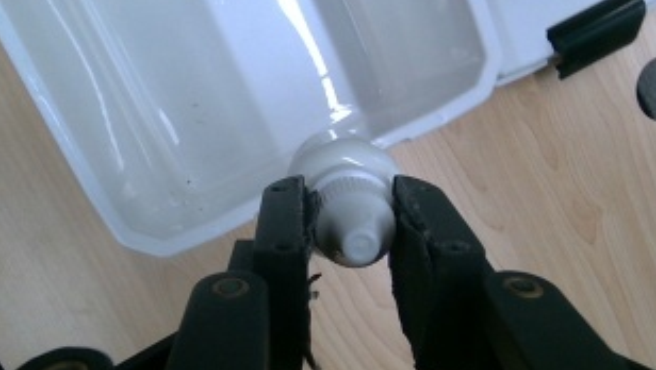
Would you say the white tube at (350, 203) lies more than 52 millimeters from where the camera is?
yes
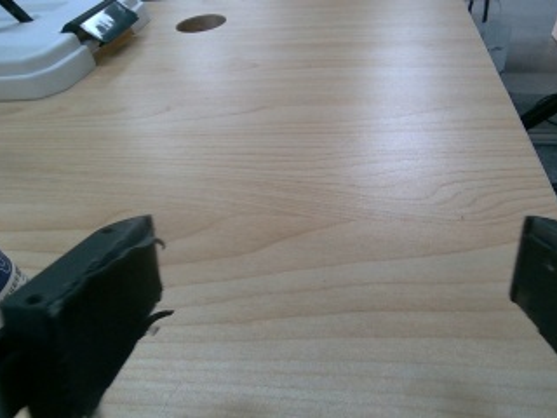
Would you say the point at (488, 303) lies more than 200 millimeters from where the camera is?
no
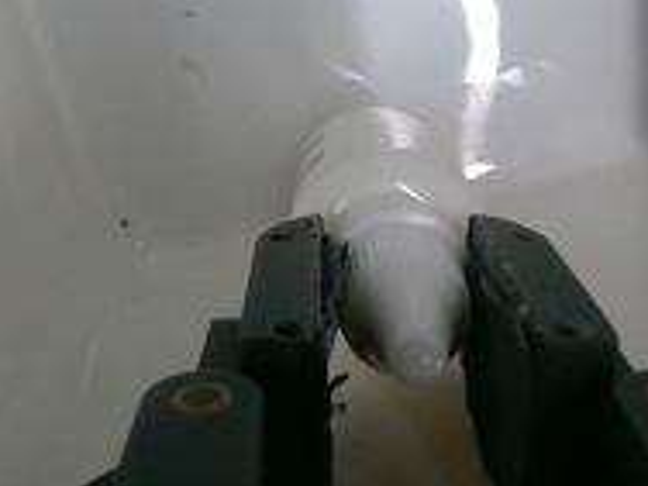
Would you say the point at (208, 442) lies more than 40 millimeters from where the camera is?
yes
